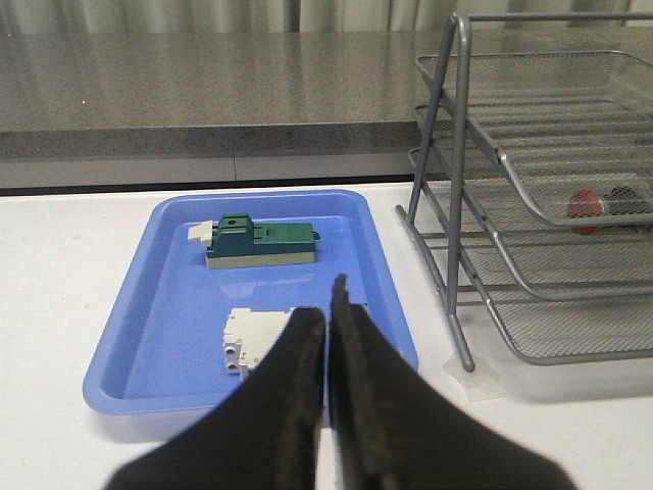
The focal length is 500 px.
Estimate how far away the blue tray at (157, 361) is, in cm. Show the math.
Physical span ≈ 26.5 cm
Edges: (109, 318), (386, 264)
Apparent span = √((386 - 109)² + (318 - 264)²) = 282 px
Depth = focal length × physical span / apparent span = 500 × 26.5 / 282 = 47.0 cm
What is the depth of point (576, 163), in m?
0.432
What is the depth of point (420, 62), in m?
0.588
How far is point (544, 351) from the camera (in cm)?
44.6
